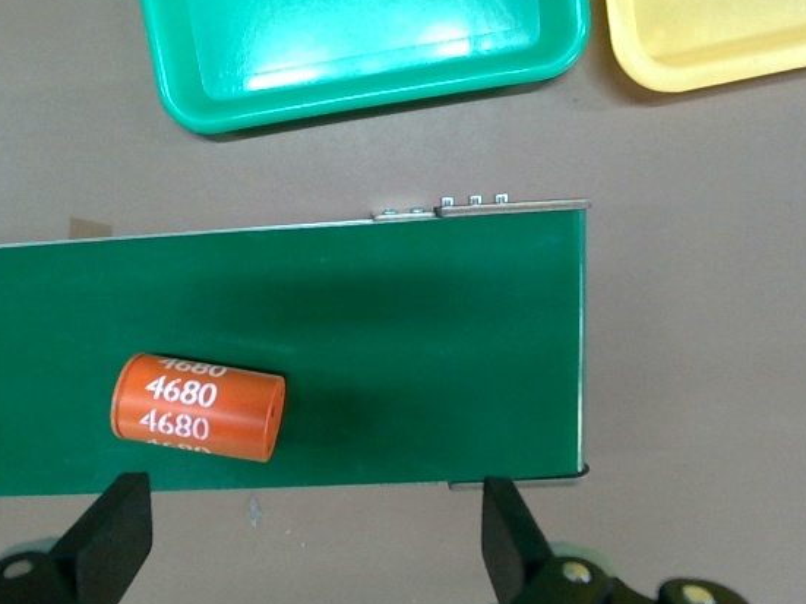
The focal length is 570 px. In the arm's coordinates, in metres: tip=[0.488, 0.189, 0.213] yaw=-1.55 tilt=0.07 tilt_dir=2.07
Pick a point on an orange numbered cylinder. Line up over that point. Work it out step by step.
Orange numbered cylinder: at (187, 404)
Spot straight below the gripper: (352, 355)
Gap right in the picture ≈ -0.083 m
Gap up in the picture ≈ -0.018 m
Picture right, in the arm's axes = (cos(yaw), sin(yaw)) = (cos(-1.55), sin(-1.55)) = (0.021, -1.000)
Picture up, in the arm's axes = (-sin(yaw), cos(yaw)) = (1.000, 0.021)
Move = gap right * picture right + gap up * picture up = -0.083 * (0.021, -1.000) + (-0.018) * (1.000, 0.021) = (-0.020, 0.083) m
New position = tip + move = (0.488, 0.189) + (-0.020, 0.083) = (0.468, 0.272) m
Distance to move = sqrt((-0.020)^2 + 0.083^2) = 0.085 m
Already lined up (within 0.02 m)? 0.085 >= 0.02, so no
